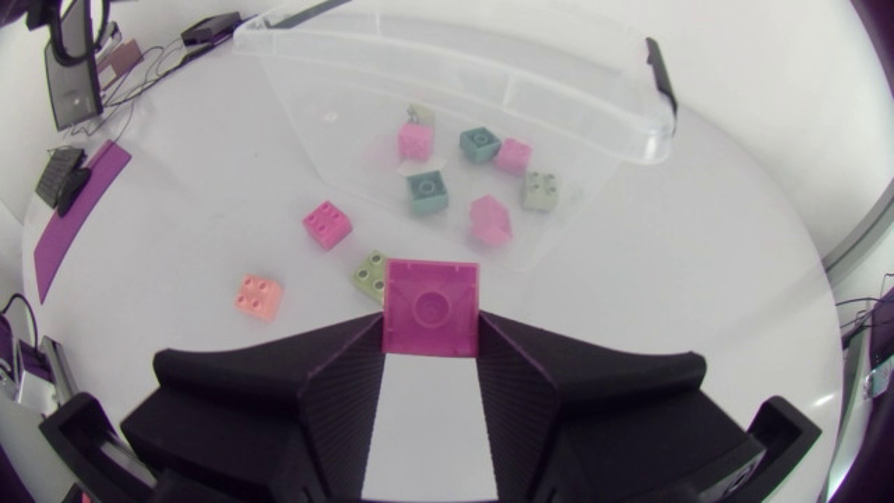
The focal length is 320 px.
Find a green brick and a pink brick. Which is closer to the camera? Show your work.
Green brick: at (368, 278), depth ≈ 23.2 cm
Pink brick: at (429, 287), depth ≈ 10.2 cm
Depths: 10.2 < 23.2
Answer: pink brick
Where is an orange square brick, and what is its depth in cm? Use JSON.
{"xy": [259, 295], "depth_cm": 22.3}
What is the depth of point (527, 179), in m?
0.163
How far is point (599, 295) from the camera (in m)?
0.246
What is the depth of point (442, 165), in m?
0.190
